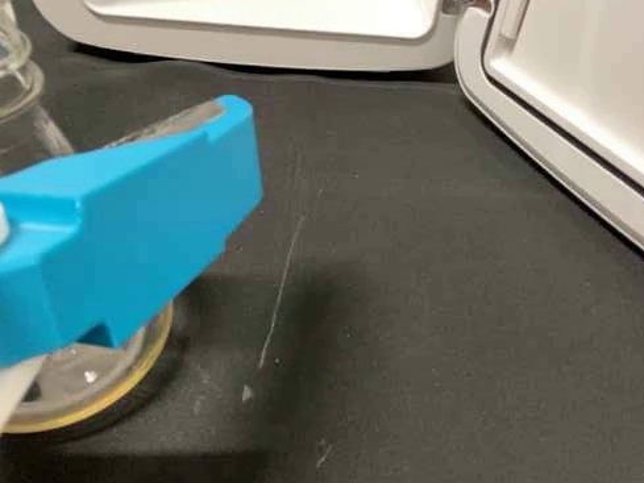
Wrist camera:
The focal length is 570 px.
Point (x=497, y=244) — depth (mm)? A rough figure will do. Leave out the unit. 252
Which is closer: point (x=441, y=466), point (x=639, y=194)? point (x=441, y=466)
please estimate depth for point (x=634, y=78)
In mm, please. A rough figure will do. Leave out the unit. 239
Say whether point (x=275, y=419) is located less than 300 mm from the camera that shot this. (Y/N) Y
Please report the distance between the lens and point (x=195, y=431). In mm, please. A rough figure will do. Leave out the unit. 175
